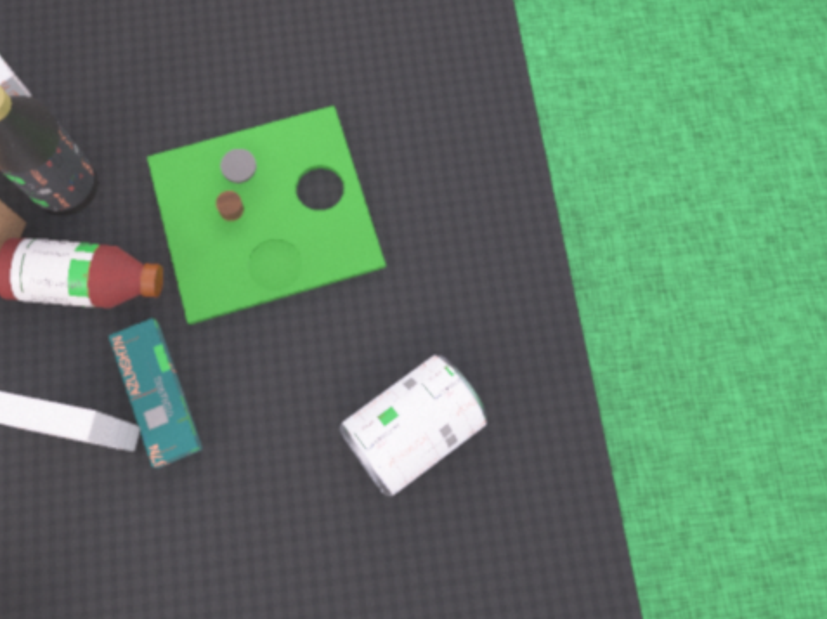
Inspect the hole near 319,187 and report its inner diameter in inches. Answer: 1.9 inches.
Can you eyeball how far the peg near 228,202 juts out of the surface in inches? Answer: 0.8 inches.
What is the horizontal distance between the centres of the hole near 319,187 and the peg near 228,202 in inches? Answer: 3.5 inches.
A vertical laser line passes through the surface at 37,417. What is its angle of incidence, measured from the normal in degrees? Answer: 0°.
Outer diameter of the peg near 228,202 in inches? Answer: 1.0 inches.
